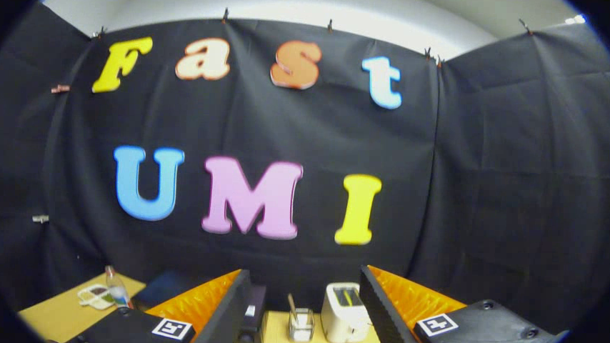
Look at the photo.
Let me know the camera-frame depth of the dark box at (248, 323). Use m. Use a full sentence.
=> In this image, the depth of the dark box at (248, 323) is roughly 0.42 m.
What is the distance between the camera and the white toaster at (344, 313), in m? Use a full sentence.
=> Measured from the camera, the white toaster at (344, 313) is 0.53 m away.
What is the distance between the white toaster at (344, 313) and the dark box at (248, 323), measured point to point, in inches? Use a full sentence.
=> The segment joining the white toaster at (344, 313) and the dark box at (248, 323) has a length of 11 in.
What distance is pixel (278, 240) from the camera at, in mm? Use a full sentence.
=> From where the picture was taken, pixel (278, 240) is about 785 mm away.
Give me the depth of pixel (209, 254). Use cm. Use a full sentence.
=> From the lens, pixel (209, 254) is about 76 cm away.
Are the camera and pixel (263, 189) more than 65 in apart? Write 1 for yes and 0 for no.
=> 0
